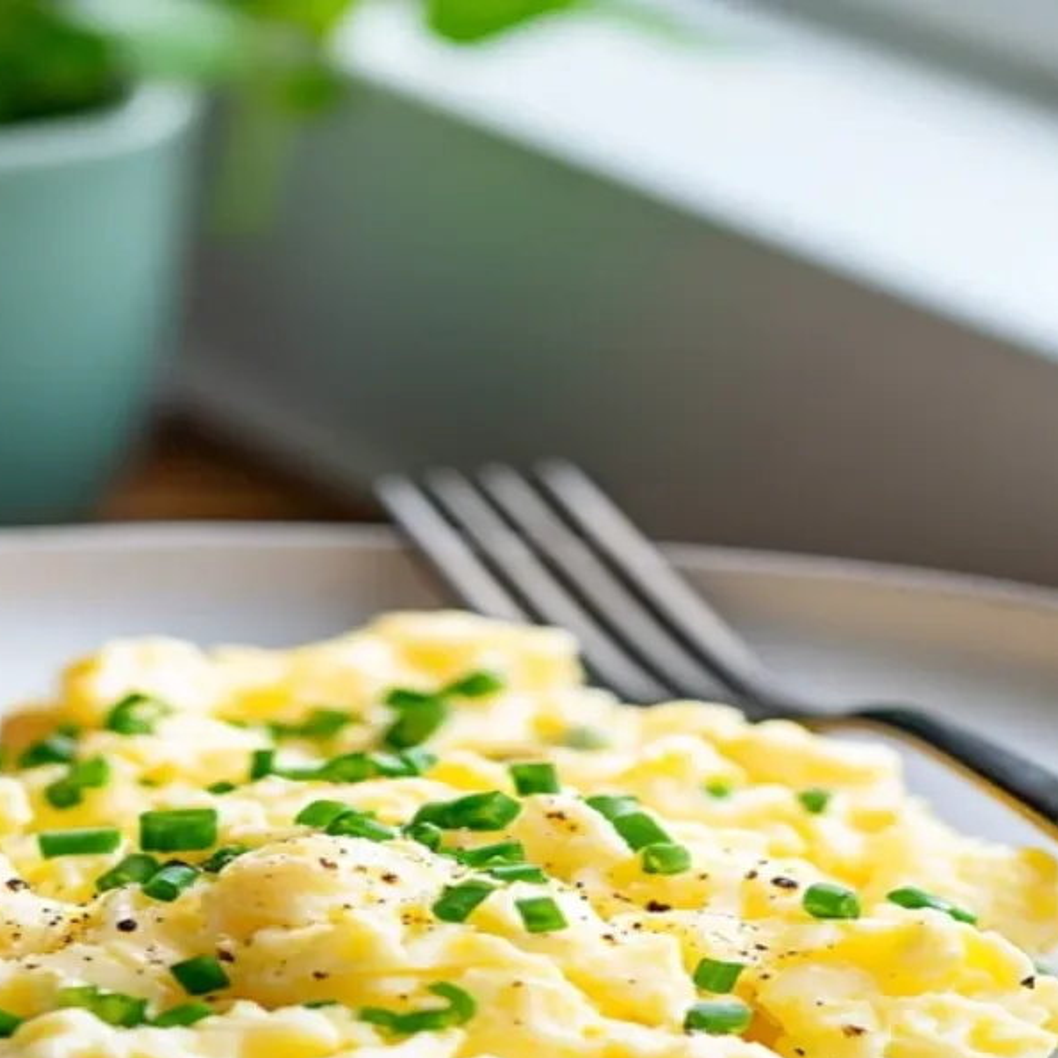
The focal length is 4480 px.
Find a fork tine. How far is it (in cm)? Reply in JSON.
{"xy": [512, 575], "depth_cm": 52.8}
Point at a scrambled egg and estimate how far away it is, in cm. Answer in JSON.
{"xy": [296, 920], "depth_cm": 38.6}
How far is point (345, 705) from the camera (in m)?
0.47
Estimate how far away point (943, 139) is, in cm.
64.7
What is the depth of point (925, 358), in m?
0.57
